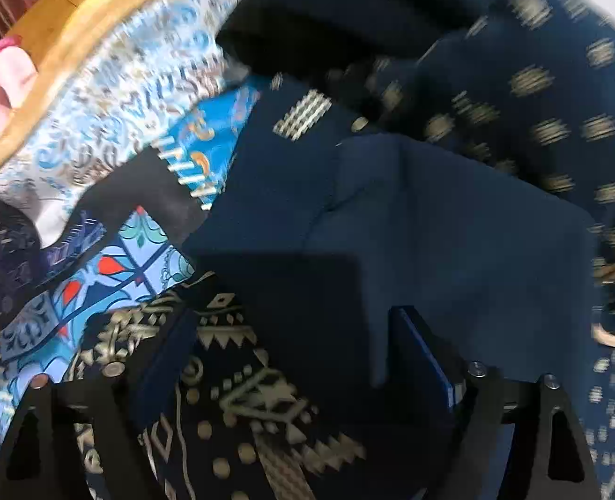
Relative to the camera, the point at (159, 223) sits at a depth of 127 mm.
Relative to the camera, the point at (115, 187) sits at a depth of 125 mm.
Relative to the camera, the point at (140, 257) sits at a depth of 126 mm.
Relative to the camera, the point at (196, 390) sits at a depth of 94 mm.
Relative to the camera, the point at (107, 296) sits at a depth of 118 mm.
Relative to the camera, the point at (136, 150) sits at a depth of 125 mm.
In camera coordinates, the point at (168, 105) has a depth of 129 mm.
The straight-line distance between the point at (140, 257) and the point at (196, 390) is 71 mm.
